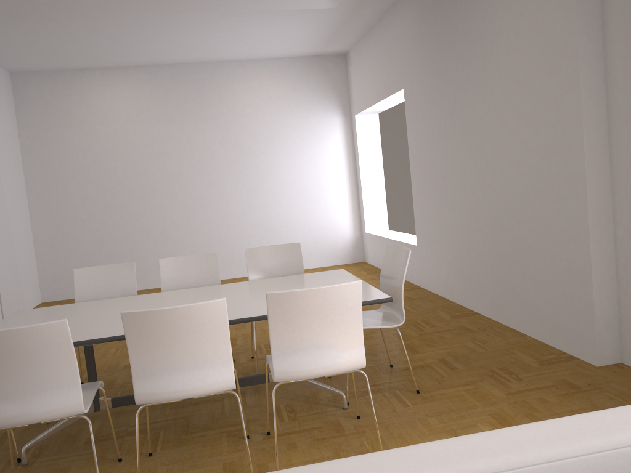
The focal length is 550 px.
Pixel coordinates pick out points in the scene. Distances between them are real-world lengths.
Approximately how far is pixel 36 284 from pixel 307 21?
558 cm

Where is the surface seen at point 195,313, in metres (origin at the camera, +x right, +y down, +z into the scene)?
(-0.55, 0.40, 2.51)

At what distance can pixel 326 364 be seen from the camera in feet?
8.86

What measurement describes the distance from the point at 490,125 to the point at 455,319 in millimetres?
1828

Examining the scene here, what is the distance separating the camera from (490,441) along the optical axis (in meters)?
1.12

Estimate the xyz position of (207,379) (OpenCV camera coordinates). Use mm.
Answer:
(-513, 735, 2606)

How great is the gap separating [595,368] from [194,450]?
2.64m

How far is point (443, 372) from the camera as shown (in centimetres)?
385

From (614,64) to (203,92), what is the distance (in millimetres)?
6482

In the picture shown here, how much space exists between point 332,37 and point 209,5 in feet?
9.15

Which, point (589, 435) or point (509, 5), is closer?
point (589, 435)

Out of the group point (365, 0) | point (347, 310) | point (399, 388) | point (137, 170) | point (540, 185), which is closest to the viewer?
point (347, 310)

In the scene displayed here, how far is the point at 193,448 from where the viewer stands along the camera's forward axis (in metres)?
3.08

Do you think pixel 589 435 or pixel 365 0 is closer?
pixel 589 435

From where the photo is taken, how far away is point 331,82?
9059 mm

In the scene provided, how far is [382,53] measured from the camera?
7.25m

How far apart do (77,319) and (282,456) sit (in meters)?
1.54

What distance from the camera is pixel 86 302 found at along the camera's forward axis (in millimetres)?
3966

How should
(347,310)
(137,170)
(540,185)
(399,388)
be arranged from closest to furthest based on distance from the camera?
1. (347,310)
2. (399,388)
3. (540,185)
4. (137,170)

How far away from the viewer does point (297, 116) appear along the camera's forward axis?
8992mm

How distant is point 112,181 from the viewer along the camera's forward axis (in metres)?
8.52

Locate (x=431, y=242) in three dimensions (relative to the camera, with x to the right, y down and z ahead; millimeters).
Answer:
(1340, 208, 6337)

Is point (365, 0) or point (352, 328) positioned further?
point (365, 0)
